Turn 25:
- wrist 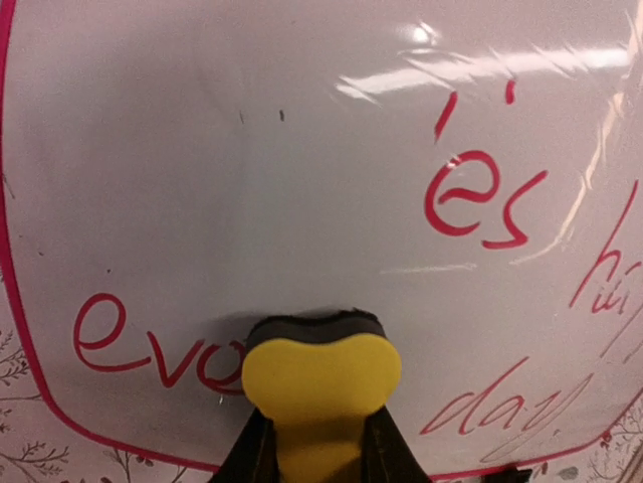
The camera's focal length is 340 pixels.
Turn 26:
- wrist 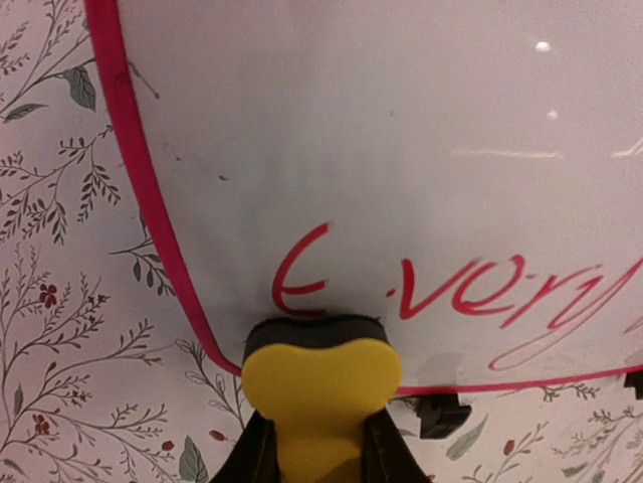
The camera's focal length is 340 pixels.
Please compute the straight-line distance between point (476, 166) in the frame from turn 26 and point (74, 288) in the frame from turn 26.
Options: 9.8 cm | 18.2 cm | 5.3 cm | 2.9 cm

18.2 cm

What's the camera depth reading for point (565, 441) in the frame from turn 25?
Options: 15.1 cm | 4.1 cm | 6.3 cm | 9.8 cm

15.1 cm

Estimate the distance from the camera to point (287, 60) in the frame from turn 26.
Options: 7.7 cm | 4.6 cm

4.6 cm

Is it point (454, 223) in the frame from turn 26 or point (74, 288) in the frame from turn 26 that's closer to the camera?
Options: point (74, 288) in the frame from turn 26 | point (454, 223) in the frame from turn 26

point (454, 223) in the frame from turn 26

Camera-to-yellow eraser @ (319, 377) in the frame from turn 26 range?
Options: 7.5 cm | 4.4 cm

7.5 cm

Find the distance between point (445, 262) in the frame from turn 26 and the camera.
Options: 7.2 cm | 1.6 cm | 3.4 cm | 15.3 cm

7.2 cm

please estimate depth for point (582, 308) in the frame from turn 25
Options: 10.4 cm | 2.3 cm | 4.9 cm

10.4 cm

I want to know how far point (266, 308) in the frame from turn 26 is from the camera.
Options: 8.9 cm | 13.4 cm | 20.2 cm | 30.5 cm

8.9 cm

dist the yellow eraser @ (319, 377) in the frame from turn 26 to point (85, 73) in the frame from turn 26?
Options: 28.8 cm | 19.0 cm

19.0 cm

